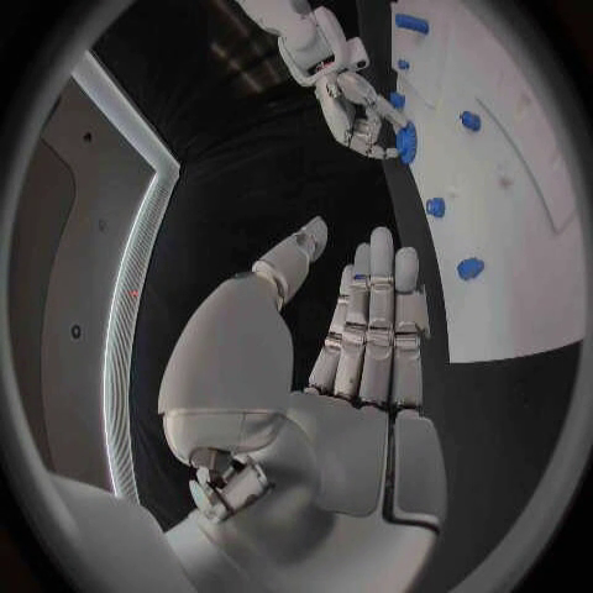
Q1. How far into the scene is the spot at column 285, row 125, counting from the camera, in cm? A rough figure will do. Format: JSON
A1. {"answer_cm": 106}

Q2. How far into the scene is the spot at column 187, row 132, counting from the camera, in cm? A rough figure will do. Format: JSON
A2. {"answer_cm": 115}

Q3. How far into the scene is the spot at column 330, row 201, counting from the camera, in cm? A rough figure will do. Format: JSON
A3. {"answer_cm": 78}

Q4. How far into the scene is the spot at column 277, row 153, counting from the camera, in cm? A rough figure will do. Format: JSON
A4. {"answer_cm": 98}

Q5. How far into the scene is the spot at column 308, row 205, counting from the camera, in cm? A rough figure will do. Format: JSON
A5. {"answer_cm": 80}

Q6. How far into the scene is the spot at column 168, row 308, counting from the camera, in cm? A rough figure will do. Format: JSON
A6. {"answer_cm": 88}

